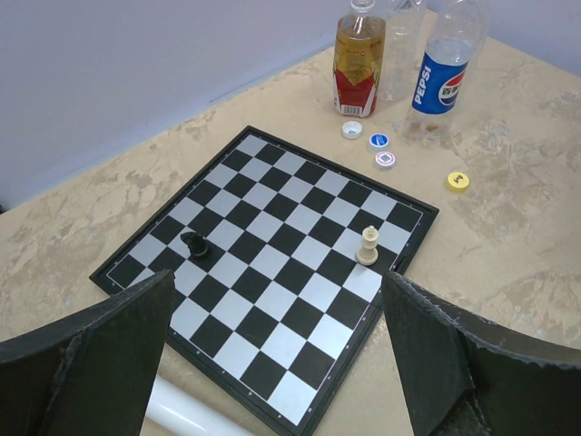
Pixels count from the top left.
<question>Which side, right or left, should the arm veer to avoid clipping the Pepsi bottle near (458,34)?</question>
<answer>Left.</answer>
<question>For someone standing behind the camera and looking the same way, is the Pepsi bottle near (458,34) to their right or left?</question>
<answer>Right.</answer>
